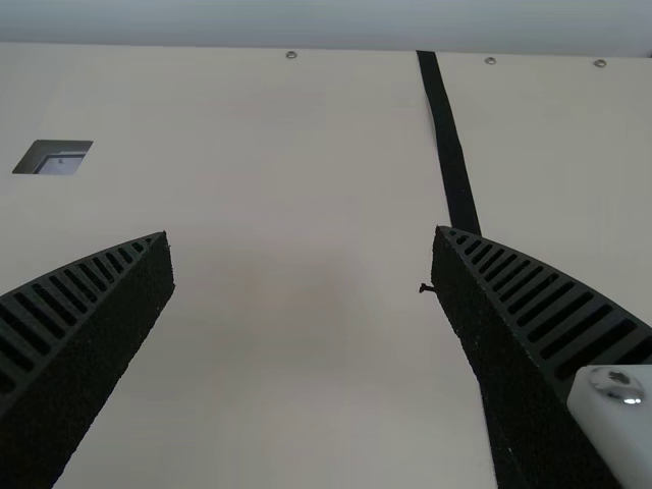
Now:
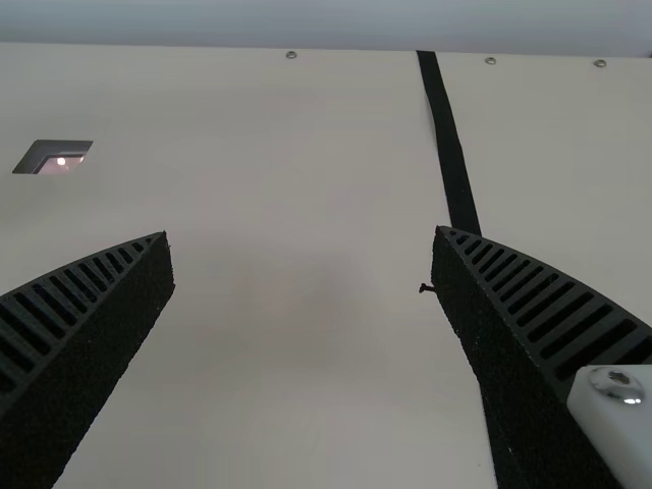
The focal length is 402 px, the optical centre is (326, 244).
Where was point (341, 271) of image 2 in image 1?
[342, 271]
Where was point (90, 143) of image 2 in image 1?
[90, 143]
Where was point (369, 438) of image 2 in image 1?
[369, 438]
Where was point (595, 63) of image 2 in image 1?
[595, 63]
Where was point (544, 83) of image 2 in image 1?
[544, 83]
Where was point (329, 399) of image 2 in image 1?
[330, 400]
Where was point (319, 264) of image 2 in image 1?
[319, 264]
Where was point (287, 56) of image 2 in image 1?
[287, 56]
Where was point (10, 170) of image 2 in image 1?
[10, 170]
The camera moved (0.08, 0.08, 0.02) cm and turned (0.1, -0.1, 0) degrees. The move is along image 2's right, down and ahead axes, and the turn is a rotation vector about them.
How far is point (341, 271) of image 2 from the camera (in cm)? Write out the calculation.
In image 1: (342, 271)
Lens distortion: small
With the camera's turn undone = (342, 271) rotated by (-0.1, 0.1, 0) degrees = (343, 272)
Shift in x = 343 − 341 = 2 px, too small to triangulate
Depth ≈ 31.9 cm
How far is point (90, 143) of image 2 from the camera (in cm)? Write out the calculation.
In image 1: (90, 143)
Lens distortion: small
With the camera's turn undone = (90, 143) rotated by (-0.1, 0.1, 0) degrees = (91, 144)
Shift in x = 91 − 90 = 1 px, too small to triangulate
Depth ≈ 41.6 cm
